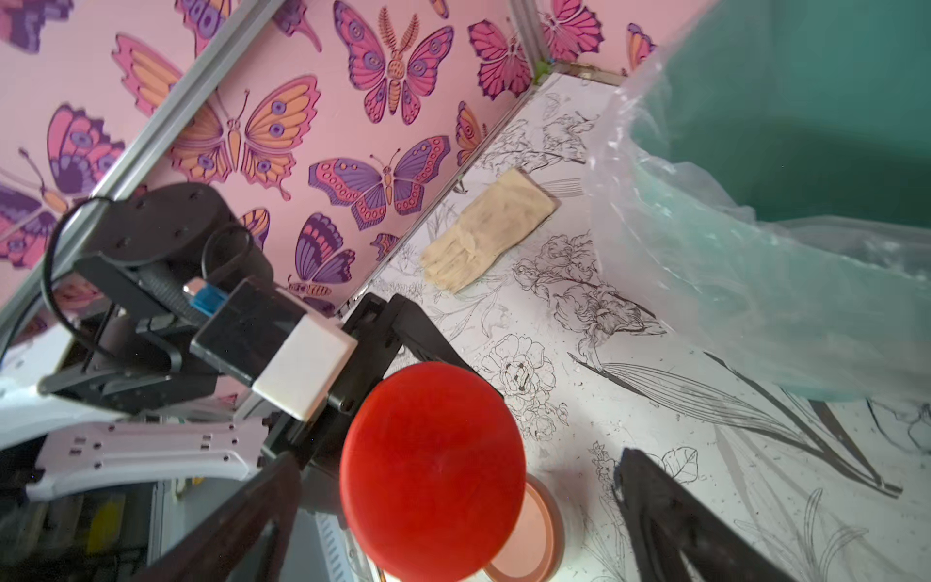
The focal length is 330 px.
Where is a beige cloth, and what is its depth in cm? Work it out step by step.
Position in the image: (512, 207)
Edge pixels: (430, 283), (535, 185)
Size in the image = sqrt((535 - 430)^2 + (283 - 185)^2) = 144 px
Physical size ≈ 24.1 cm
Depth = focal length * physical size / size in the image = 330 * 24.1 / 144 = 55.2 cm
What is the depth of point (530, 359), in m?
0.453
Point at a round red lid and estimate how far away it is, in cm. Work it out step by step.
Position in the image: (431, 467)
Edge pixels: (341, 472), (525, 472)
Size in the image = 525 - 341 = 184 px
Physical size ≈ 6.3 cm
Depth = focal length * physical size / size in the image = 330 * 6.3 / 184 = 11.3 cm
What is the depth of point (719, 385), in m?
0.339
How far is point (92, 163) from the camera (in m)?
0.446
